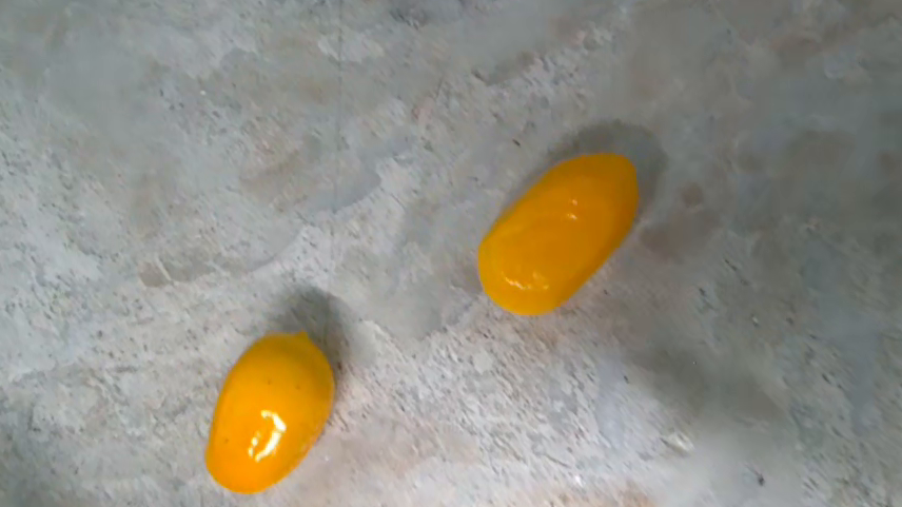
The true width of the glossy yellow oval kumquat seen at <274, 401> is 2.4 centimeters.
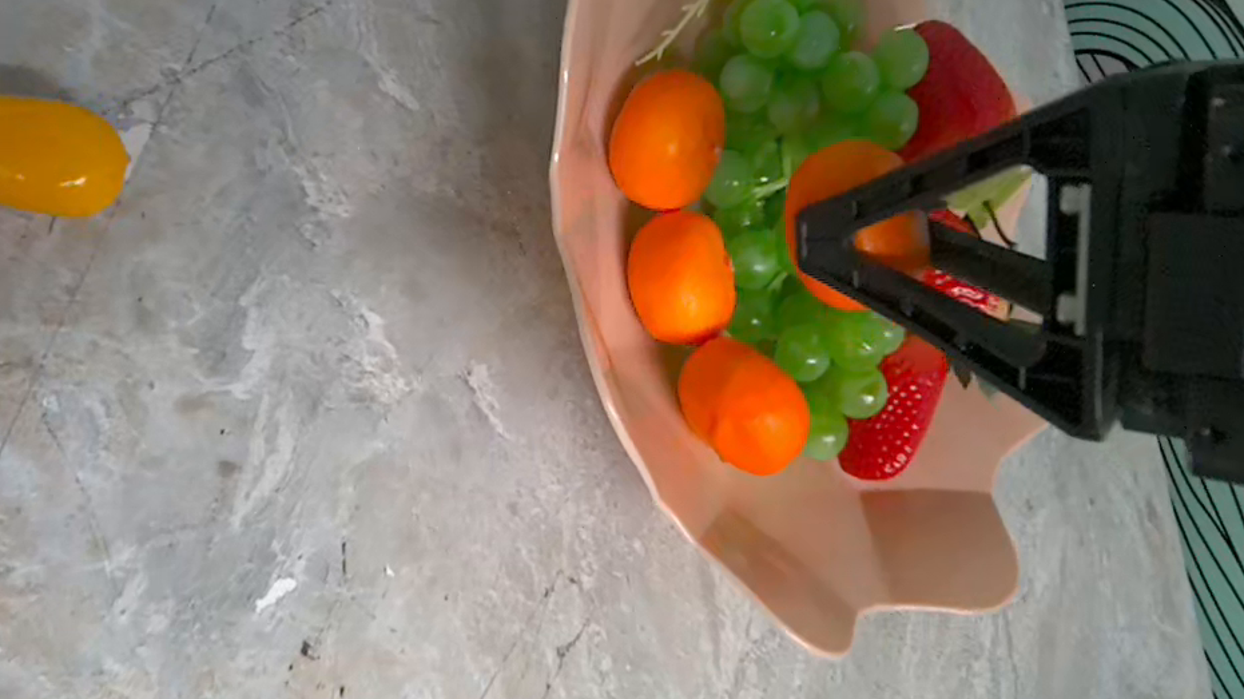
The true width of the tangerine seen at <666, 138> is 3.5 centimeters.
